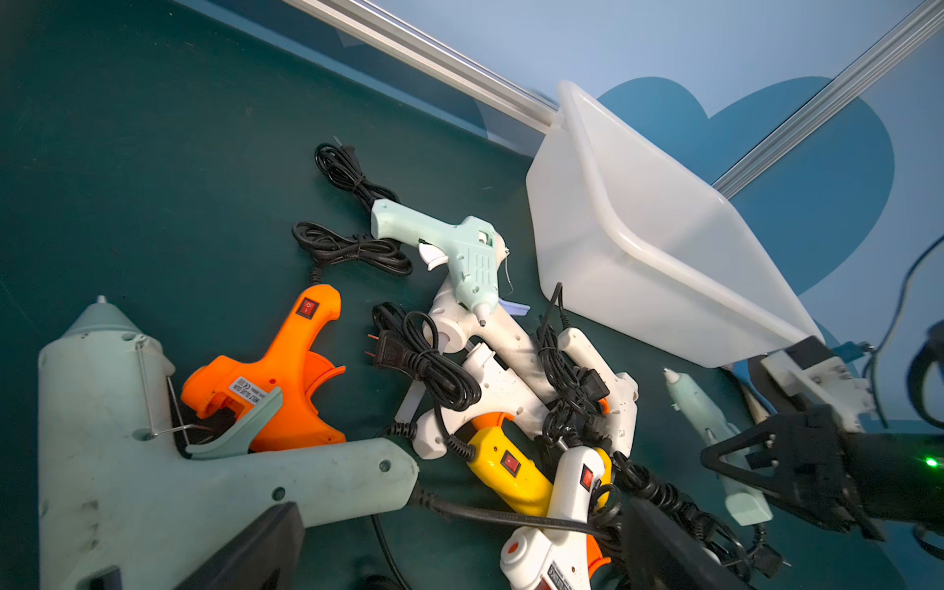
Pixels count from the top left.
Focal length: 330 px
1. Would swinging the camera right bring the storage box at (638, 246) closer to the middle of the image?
yes
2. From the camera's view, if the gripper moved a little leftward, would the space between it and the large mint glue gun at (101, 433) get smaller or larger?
smaller
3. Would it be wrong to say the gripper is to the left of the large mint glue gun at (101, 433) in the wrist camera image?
yes
